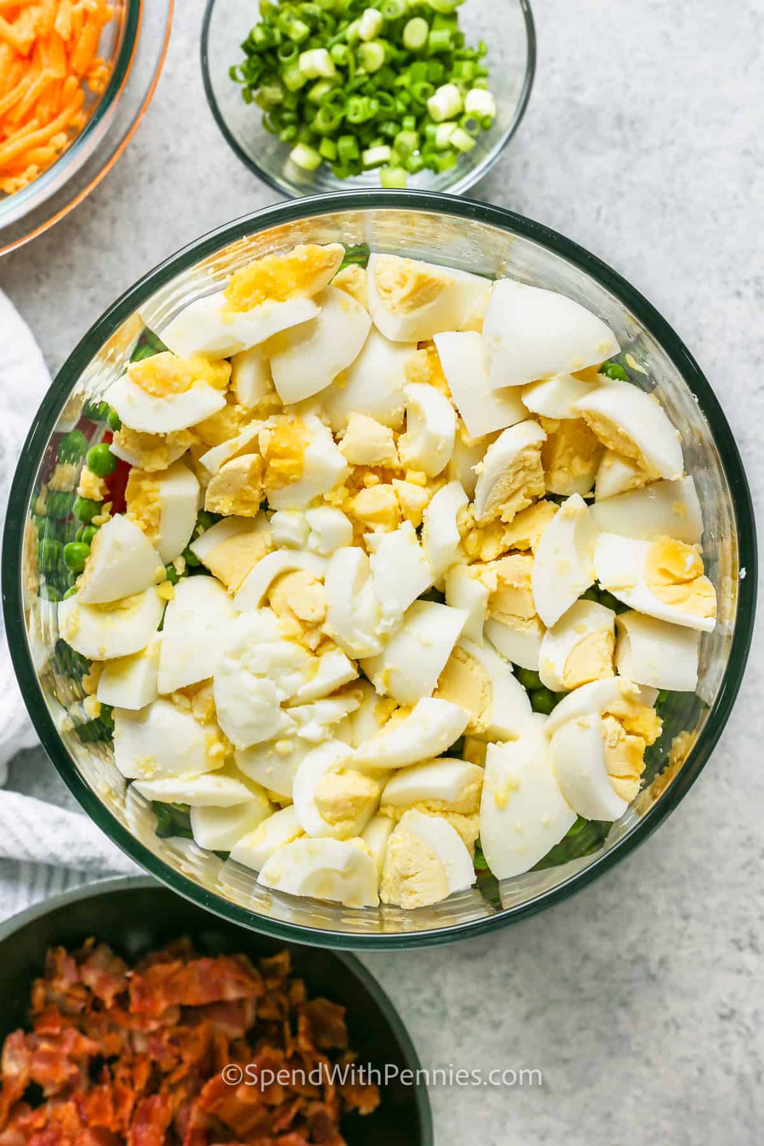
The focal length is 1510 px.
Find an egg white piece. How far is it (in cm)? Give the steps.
Pixel: (521, 803)
Edge pixels: (514, 875), (534, 713)
Apparent size = sqrt((534 - 514)^2 + (875 - 713)^2) = 163 px
Actual size ≈ 4.6 cm
Distance = focal length * actual size / apparent size = 1510 * 4.6 / 163 = 42.6 cm
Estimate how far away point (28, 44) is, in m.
0.476
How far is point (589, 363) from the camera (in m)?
0.412
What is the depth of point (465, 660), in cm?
43.6
